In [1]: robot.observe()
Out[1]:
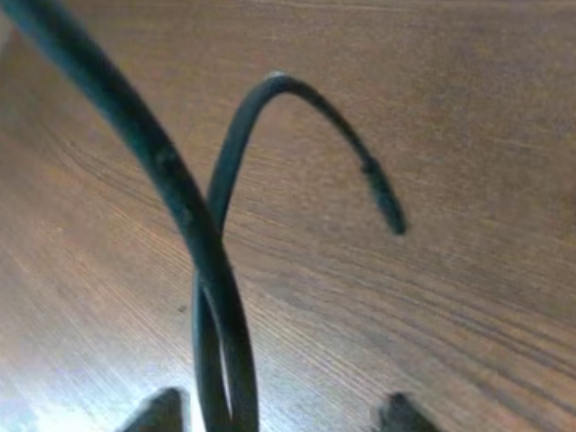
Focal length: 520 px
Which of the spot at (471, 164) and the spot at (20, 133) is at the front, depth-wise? The spot at (471, 164).
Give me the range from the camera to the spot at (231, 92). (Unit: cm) ~35.9 centimetres.
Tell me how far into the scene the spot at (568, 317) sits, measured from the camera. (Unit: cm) ~18.7 centimetres.
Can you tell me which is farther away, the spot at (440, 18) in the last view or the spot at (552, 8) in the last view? The spot at (440, 18) in the last view.
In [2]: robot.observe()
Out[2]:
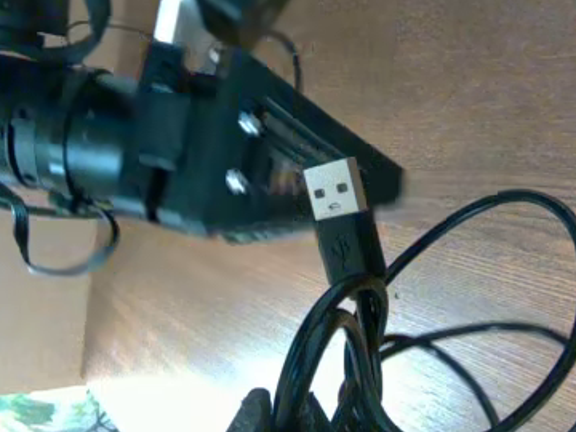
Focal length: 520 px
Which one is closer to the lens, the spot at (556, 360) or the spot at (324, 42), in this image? The spot at (556, 360).
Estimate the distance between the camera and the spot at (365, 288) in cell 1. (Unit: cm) ~24.4 centimetres.
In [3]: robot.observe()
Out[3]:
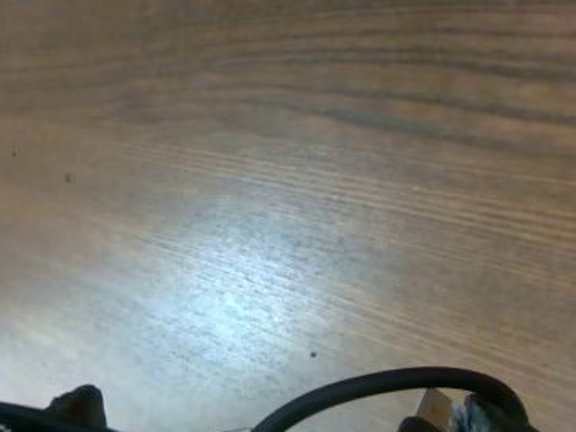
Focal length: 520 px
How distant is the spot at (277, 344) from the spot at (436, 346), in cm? ~7.6 centimetres.
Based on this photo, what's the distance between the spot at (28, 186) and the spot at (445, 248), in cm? ~27.6 centimetres.
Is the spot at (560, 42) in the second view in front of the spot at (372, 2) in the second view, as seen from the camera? Yes.
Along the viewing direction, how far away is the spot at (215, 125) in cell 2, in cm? ~17.6 centimetres.
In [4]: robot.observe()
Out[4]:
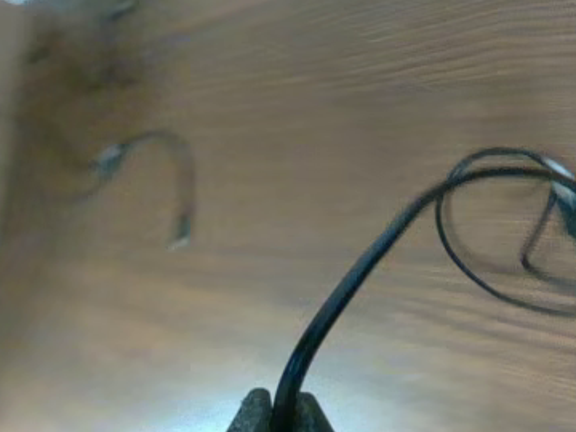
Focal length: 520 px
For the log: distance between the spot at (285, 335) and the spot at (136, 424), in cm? ~22.7 centimetres.
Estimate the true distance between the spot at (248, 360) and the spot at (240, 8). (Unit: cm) ~33.3 centimetres.
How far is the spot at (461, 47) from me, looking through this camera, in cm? ~35.0 centimetres.
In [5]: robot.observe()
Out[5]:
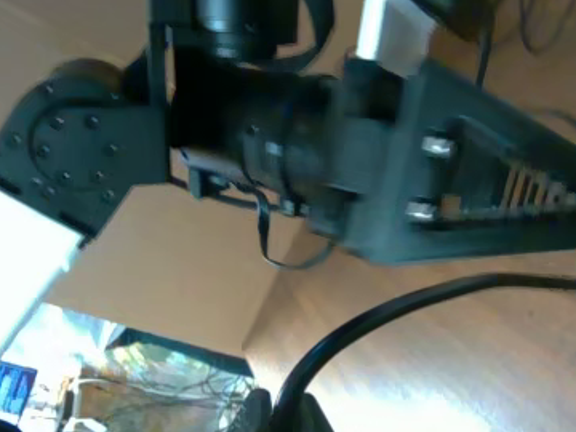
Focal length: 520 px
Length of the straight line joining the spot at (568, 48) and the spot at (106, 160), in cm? ~51.8 centimetres.
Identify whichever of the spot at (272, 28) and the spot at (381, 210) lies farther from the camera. The spot at (272, 28).
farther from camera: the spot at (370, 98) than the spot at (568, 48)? No.
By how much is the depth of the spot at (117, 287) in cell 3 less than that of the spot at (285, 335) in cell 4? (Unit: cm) 11.6 centimetres.
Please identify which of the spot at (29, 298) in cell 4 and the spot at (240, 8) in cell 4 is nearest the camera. The spot at (240, 8) in cell 4.
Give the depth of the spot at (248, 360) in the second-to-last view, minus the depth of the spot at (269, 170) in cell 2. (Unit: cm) 25.1 centimetres.
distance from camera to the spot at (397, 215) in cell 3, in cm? ~17.9 centimetres.
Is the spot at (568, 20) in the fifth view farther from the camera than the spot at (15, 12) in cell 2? Yes.
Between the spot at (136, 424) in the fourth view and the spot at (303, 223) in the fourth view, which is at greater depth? The spot at (136, 424) in the fourth view.
